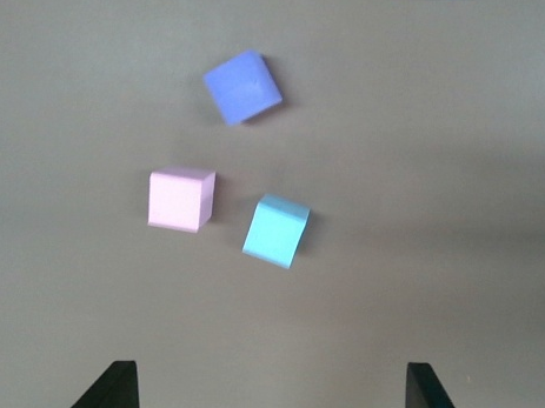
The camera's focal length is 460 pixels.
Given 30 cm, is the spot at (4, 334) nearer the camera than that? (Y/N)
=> N
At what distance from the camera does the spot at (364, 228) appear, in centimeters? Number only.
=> 57
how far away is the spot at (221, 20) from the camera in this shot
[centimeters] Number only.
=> 54
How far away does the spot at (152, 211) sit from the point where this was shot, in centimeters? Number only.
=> 54
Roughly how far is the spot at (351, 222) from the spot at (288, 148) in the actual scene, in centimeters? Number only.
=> 12
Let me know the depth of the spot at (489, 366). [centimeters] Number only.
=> 59
